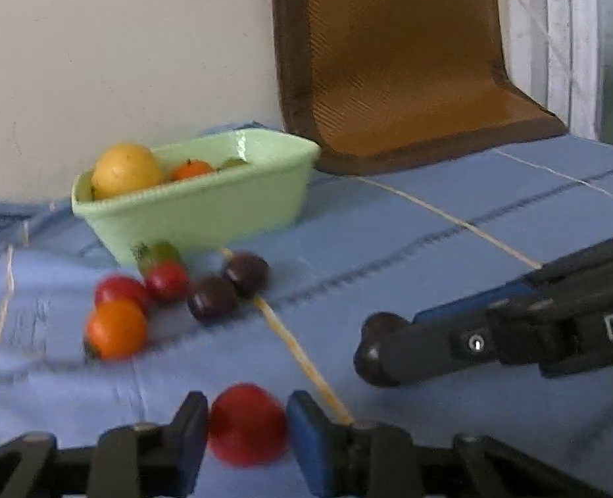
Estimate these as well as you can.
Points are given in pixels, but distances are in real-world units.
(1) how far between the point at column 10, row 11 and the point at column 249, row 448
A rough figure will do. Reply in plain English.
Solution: About 0.44 meters apart.
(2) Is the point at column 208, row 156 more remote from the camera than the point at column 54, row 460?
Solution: Yes.
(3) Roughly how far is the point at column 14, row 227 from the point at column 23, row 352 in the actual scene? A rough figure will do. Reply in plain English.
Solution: Around 0.23 meters.
